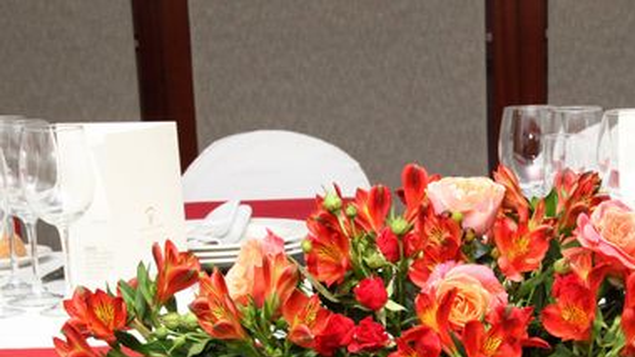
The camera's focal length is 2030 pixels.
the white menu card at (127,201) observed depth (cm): 261
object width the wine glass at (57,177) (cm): 9
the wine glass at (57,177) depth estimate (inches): 100
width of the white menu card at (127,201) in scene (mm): 120
